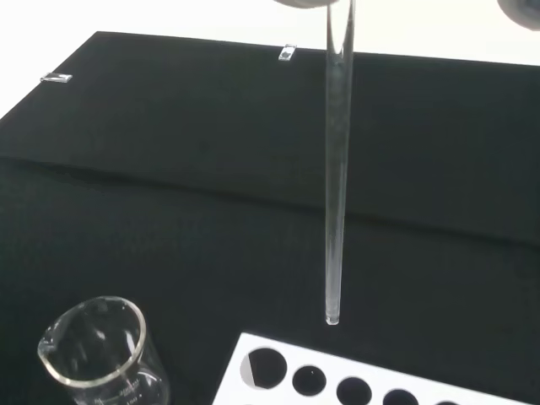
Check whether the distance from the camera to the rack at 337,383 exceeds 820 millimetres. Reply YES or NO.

NO

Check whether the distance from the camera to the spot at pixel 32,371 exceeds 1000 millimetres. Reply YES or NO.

NO

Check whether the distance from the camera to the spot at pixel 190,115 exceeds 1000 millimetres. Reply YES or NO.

NO

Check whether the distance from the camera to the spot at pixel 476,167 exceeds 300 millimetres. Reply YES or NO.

YES

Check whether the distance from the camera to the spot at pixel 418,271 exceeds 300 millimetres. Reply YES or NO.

YES

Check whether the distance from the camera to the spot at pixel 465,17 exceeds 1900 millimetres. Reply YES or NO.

NO

